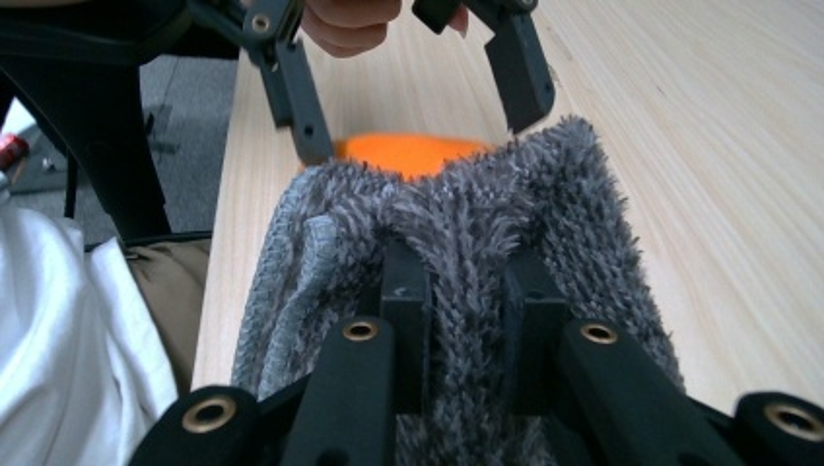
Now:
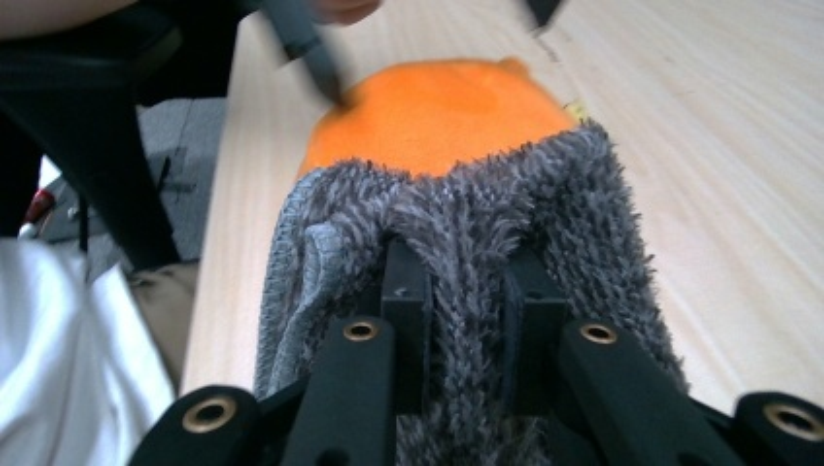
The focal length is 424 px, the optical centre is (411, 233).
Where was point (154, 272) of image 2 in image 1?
[148, 247]
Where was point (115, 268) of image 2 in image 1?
[114, 243]
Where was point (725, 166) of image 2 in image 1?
[697, 202]
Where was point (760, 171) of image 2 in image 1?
[726, 210]
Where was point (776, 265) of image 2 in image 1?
[727, 299]
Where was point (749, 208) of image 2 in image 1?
[711, 245]
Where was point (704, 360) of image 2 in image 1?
hidden
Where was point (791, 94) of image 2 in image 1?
[763, 137]
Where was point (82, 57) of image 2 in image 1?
[94, 33]
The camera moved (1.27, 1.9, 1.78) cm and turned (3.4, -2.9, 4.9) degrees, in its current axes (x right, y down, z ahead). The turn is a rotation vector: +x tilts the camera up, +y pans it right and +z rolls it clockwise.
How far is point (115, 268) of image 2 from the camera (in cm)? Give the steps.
In image 1: (114, 243)
Lens distortion: small
With the camera's turn undone = (114, 243) rotated by (-3.4, 2.9, -4.9) degrees = (146, 291)
Disparity in x = 146 − 115 = 31 px
Pixels from centre = 146 − 411 = -265 px
Depth = (focal length × move right − pixels from centre × move ahead) / disparity = (424 × 1.27 − (-265) × 1.78) / 31 = (538.48 − (-471.7)) / 31 = 1010.18 / 31 = 32.6 cm
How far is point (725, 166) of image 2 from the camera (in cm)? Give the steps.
In image 1: (697, 202)
Lens distortion: small
With the camera's turn undone = (697, 202) rotated by (-3.4, 2.9, -4.9) degrees = (725, 201)
Disparity in y = 201 − 166 = 35 px
Pixels from centre = 201 − 233 = -32 px
Depth = (focal length × move down − pixels from centre × move ahead) / disparity = (424 × 1.9 − (-32) × 1.78) / 35 = (805.6 − (-56.96)) / 35 = 862.56 / 35 = 24.6 cm
